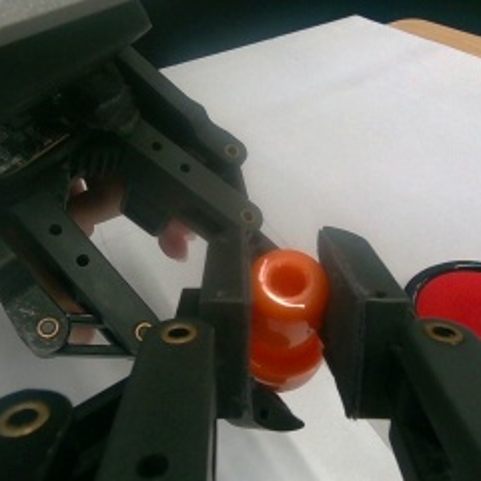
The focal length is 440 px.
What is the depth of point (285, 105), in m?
0.382
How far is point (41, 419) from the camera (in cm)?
5.6
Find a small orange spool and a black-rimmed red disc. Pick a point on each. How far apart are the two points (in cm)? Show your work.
Small orange spool: at (289, 275), depth ≈ 9.4 cm
Black-rimmed red disc: at (475, 295), depth ≈ 19.8 cm
Offset in the image plane ≈ 9.7 cm
Depth offset = 19.8 - 9.4 = 10.4 cm
Total distance = √(offset in the image plane² + depth offset²) = √(9.7² + 10.4²) = 14.2 cm
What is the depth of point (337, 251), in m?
0.091
